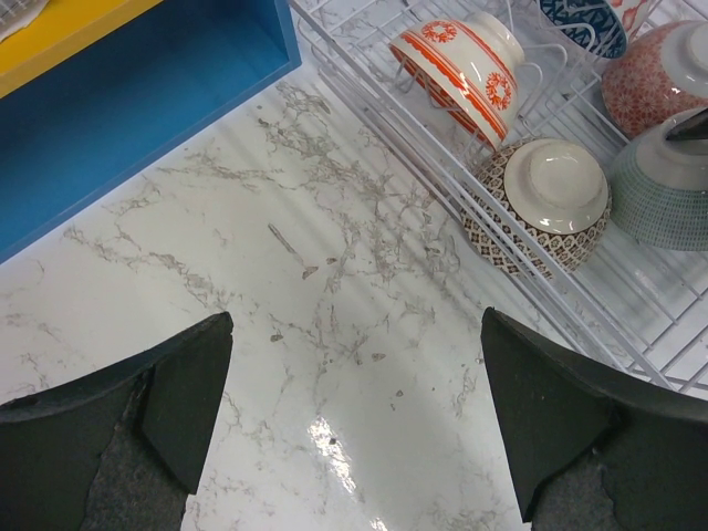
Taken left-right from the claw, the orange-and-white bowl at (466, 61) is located 2.7 in right.
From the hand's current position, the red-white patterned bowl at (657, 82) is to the right.
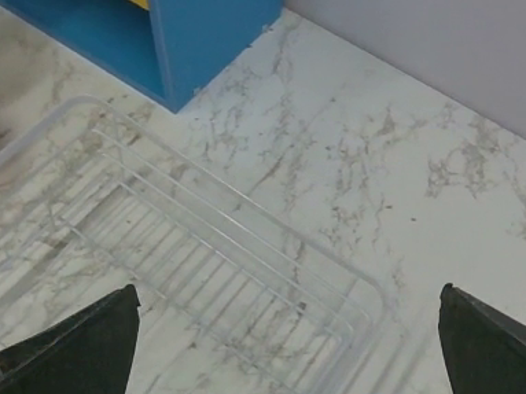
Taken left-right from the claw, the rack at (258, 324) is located 1.1 in left.
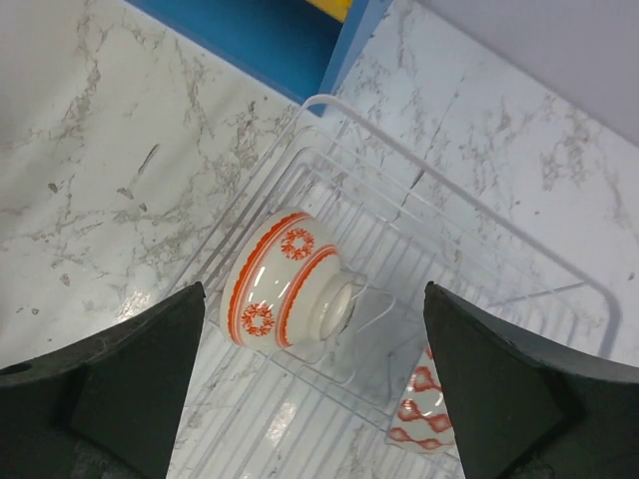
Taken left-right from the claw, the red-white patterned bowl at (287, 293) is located 0.7 in left.
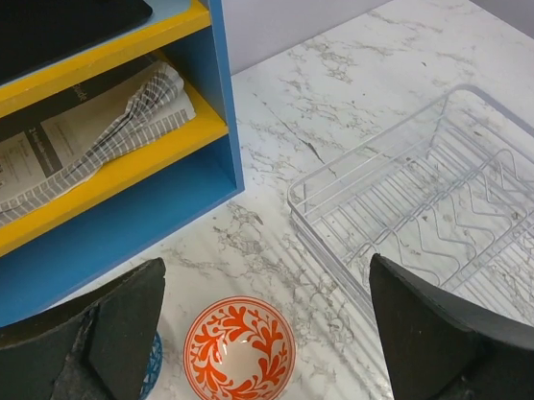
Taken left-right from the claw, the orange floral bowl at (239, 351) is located 1.3 in left.
